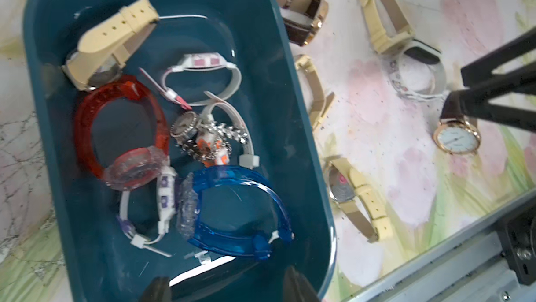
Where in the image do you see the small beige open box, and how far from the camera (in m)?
small beige open box not found
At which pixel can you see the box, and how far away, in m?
[86, 225], 0.190m
